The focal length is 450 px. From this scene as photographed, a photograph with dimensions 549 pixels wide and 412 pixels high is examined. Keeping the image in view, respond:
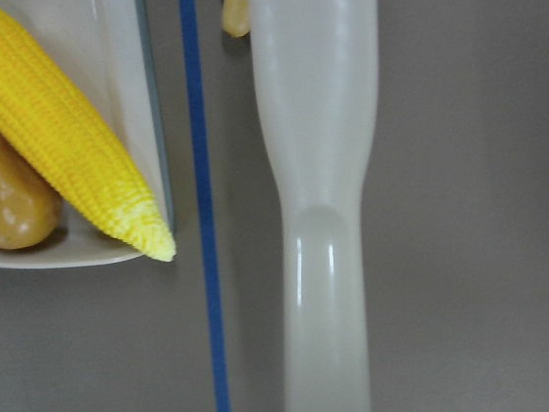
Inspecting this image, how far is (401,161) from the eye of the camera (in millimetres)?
273

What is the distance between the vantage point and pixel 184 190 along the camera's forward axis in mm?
296

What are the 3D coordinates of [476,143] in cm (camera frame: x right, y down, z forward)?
(12.0, -3.7, 26.6)

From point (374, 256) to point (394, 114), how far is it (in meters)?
0.089

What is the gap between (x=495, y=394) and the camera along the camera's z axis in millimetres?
291

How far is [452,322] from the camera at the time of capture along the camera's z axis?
0.286 metres

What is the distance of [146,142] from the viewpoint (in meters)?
0.290

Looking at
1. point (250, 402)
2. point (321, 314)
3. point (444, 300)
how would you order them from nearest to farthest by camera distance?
point (321, 314) → point (444, 300) → point (250, 402)

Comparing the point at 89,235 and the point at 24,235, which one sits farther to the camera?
the point at 89,235

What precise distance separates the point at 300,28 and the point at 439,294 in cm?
22.1

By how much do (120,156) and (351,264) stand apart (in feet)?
0.628

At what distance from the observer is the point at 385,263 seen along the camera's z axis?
0.285 m

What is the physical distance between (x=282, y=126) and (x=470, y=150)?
190 mm

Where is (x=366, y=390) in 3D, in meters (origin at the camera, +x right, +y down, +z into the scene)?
(0.022, 0.045, 0.110)

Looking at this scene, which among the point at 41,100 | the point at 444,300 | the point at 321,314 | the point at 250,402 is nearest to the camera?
the point at 321,314

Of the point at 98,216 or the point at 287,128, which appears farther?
the point at 98,216

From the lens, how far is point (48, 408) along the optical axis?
1.115ft

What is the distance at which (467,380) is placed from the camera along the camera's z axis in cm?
29.2

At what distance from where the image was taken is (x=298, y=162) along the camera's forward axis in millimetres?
113

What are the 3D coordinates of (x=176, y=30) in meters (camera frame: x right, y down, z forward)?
(-0.060, -0.108, 0.279)

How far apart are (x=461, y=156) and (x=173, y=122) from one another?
7.08 inches

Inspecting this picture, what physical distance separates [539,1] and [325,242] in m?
0.229
